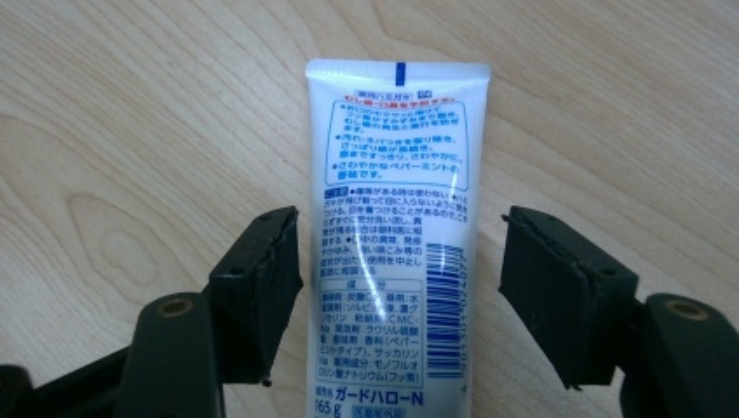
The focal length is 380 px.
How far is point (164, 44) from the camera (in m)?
0.142
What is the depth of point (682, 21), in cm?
13.4
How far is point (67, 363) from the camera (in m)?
0.121
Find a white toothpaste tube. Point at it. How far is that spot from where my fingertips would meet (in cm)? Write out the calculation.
Where the fingertips would meet: at (398, 230), depth ≈ 11.2 cm
White toothpaste tube: at (396, 110), depth ≈ 12.2 cm
Forward = object depth - fingertip depth = 12.2 - 11.2 = 1.0 cm
Right of the fingertips ≈ 0.0 cm
Down from the fingertips ≈ -3.8 cm
Total distance = sqrt(forward^2 + right^2 + down^2) = sqrt(1.0^2 + 0.0^2 + (-3.8)^2) = 3.9 cm
